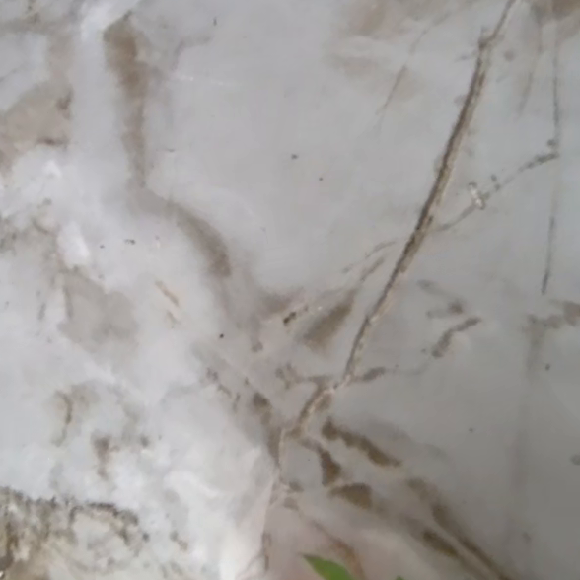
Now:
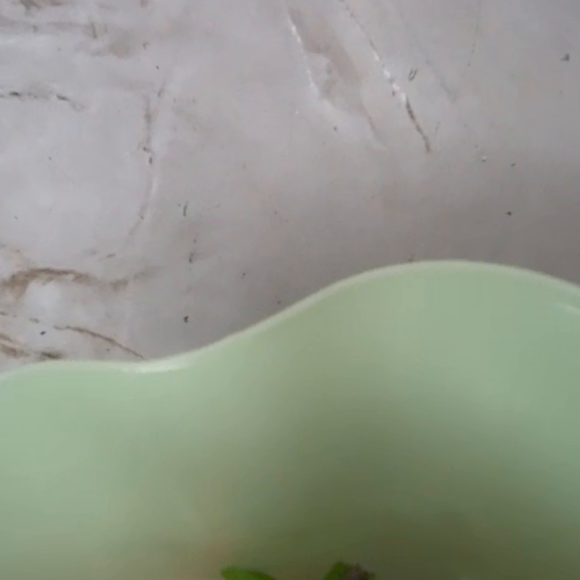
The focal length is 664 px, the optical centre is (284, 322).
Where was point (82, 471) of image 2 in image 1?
out of view
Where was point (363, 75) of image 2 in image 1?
out of view
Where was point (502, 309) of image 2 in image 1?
out of view
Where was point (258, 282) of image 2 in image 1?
out of view
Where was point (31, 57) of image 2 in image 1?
out of view
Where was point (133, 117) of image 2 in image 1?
out of view
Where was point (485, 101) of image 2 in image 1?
out of view
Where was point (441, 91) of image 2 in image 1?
out of view
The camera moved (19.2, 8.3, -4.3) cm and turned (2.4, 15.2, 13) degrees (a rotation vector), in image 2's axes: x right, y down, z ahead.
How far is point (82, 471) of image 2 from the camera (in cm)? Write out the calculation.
Same point in image 1: out of view, so can't triangulate
Depth ~ 9.5 cm
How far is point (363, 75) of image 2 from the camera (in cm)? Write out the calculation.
Same point in image 1: out of view, so can't triangulate
Depth ~ 15.7 cm
